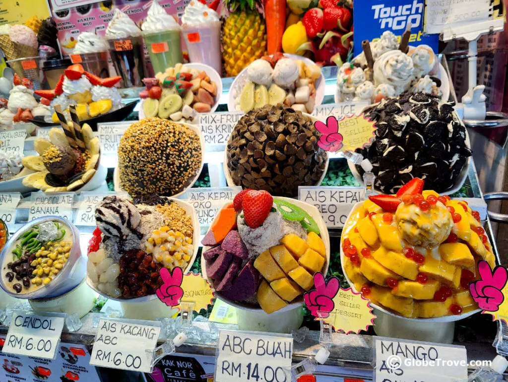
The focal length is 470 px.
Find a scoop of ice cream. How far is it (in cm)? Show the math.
Position in the image: (423, 224)
Edge pixels: (395, 220), (451, 228)
Size in pixels = √((451 − 395)² + (228 − 220)²) = 57 px
True size ≈ 6.5 cm
Distance = focal length × true size / size in pixels = 470 × 6.5 / 57 = 53.6 cm
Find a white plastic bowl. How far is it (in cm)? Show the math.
Position in the image: (286, 312)
Edge pixels: (250, 330), (320, 214)
Size in pixels = √((320 − 250)² + (330 − 214)²) = 135 px
True size ≈ 18.3 cm
Distance = focal length × true size / size in pixels = 470 × 18.3 / 135 = 63.7 cm
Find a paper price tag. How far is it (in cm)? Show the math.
Position in the image: (125, 344)
Edge pixels: (92, 349), (158, 338)
Size in pixels = √((158 − 92)² + (349 − 338)²) = 67 px
True size ≈ 9.1 cm
Distance = focal length × true size / size in pixels = 470 × 9.1 / 67 = 63.8 cm
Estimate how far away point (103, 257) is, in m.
0.661
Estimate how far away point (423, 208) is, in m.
0.536
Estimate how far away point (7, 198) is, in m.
0.908
